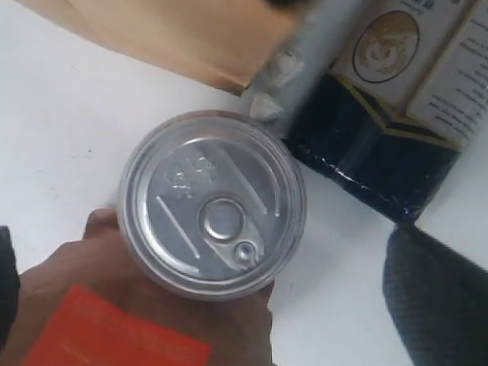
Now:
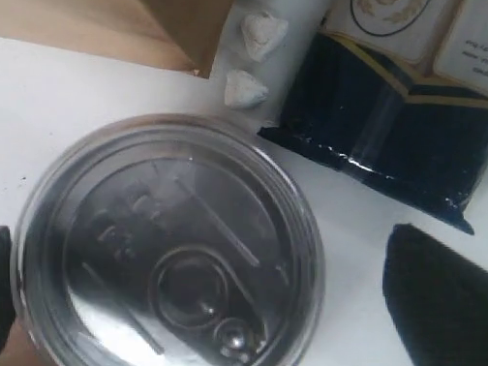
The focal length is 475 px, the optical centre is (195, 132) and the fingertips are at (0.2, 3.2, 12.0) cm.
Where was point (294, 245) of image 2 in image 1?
[290, 200]
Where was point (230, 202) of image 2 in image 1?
[254, 171]
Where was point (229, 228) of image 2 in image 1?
[251, 186]
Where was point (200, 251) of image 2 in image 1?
[230, 198]
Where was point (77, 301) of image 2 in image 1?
[151, 218]
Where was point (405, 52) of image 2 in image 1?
[387, 97]
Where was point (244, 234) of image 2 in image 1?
[260, 191]
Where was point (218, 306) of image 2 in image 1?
[237, 232]
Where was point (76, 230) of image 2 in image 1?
[156, 176]
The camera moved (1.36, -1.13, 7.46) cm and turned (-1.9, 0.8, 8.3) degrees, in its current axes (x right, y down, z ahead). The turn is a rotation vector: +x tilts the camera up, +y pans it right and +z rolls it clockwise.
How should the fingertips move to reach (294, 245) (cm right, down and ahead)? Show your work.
Same point in image 1: (290, 200)
Lens distortion: small
With the camera's turn undone = (290, 200) rotated by (1.9, -0.8, -8.3) degrees = (290, 170)
Disparity in y = 170 − 245 = -75 px
Pixels from centre = 170 − 132 = 38 px
Depth = (focal length × move down − pixels from centre × move ahead) ÷ disparity = (475 × (-1.13) − 38 × 7.46) ÷ (-75) = (-536.75 − 283.48) ÷ (-75) = -820.23 ÷ (-75) = 10.9 cm
Right of the camera = (x − centre x) × depth ÷ focal length = (294 − 195) × 10.9 ÷ 475 = 2.3 cm
Down from the camera = (y − centre y) × depth ÷ focal length = (245 − 132) × 10.9 ÷ 475 = 2.6 cm
Offset = (right, down, depth) − fingertips = (2.3, 2.6, 10.9) − (0.2, 3.2, 12.0) = (2.1, -0.6, -1.1) cm
Between the fingers? maybe
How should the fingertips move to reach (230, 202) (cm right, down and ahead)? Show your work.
Same point in image 1: (254, 171)
Lens distortion: small
With the camera's turn undone = (254, 171) rotated by (1.9, -0.8, -8.3) degrees = (251, 147)
Disparity in y = 147 − 202 = -55 px
Pixels from centre = 147 − 132 = 15 px
Depth = (focal length × move down − pixels from centre × move ahead) ÷ disparity = (475 × (-1.13) − 15 × 7.46) ÷ (-55) = (-536.75 − 111.9) ÷ (-55) = -648.65 ÷ (-55) = 11.8 cm
Right of the camera = (x − centre x) × depth ÷ focal length = (230 − 195) × 11.8 ÷ 475 = 0.9 cm
Down from the camera = (y − centre y) × depth ÷ focal length = (202 − 132) × 11.8 ÷ 475 = 1.7 cm
Offset = (right, down, depth) − fingertips = (0.9, 1.7, 11.8) − (0.2, 3.2, 12.0) = (0.7, -1.5, -0.2) cm
Between the fingers? maybe
